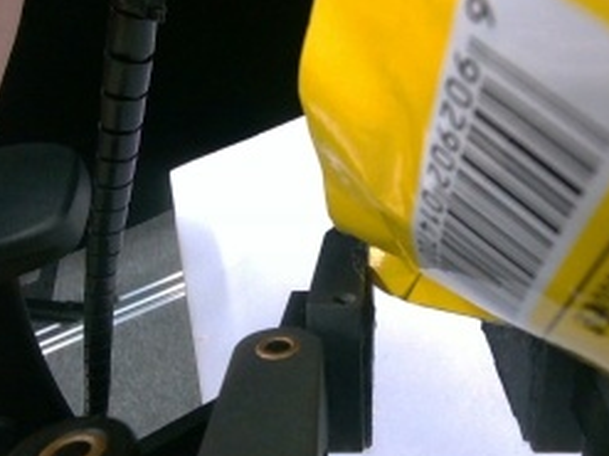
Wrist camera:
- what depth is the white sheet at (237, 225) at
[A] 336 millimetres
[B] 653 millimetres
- [A] 336 millimetres
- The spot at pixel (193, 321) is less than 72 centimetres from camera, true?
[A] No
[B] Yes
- [B] Yes
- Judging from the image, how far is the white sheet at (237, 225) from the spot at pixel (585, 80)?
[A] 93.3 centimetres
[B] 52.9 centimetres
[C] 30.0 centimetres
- [C] 30.0 centimetres
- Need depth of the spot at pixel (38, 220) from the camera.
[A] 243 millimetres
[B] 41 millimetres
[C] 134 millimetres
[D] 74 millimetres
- [A] 243 millimetres
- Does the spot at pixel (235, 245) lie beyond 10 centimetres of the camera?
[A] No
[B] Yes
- [B] Yes
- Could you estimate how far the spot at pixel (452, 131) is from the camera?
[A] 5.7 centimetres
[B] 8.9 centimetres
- [A] 5.7 centimetres
